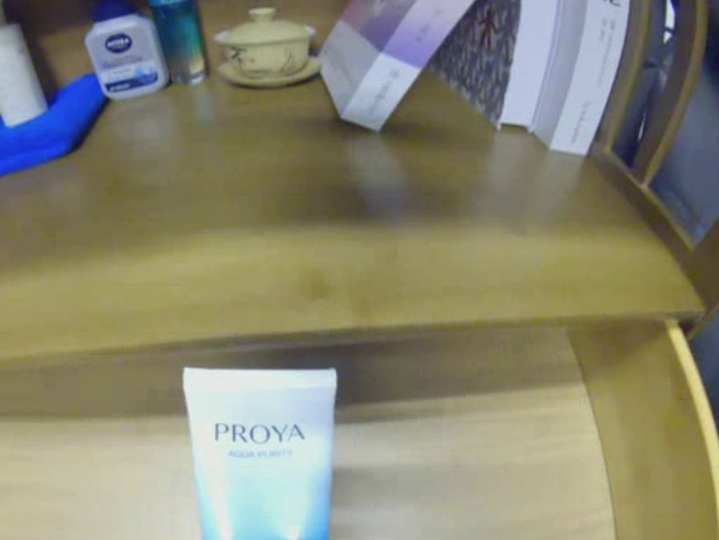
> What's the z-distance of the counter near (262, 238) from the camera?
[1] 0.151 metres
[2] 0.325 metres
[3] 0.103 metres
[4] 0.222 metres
[4] 0.222 metres
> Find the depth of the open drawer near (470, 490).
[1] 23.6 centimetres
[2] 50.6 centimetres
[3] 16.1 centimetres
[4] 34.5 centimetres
[1] 23.6 centimetres
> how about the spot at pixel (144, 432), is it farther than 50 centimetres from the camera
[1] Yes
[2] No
[2] No
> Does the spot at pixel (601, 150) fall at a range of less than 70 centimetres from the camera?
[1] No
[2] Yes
[2] Yes
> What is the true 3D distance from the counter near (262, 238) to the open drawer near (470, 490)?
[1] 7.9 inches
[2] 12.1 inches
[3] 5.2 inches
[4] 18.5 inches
[1] 7.9 inches
